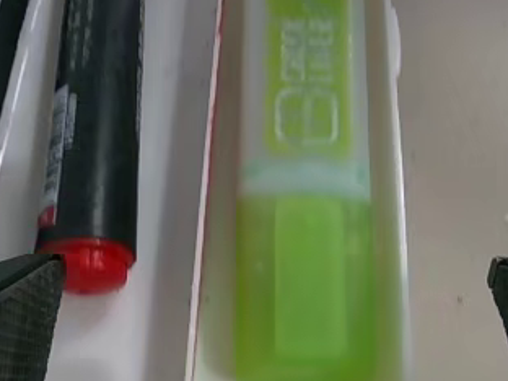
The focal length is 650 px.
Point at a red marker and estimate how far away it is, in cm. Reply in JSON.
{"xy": [90, 207], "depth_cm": 11.8}
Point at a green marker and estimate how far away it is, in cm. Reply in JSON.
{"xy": [306, 326], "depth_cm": 11.1}
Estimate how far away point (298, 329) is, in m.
0.111
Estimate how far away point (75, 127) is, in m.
0.124
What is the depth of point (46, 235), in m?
0.117
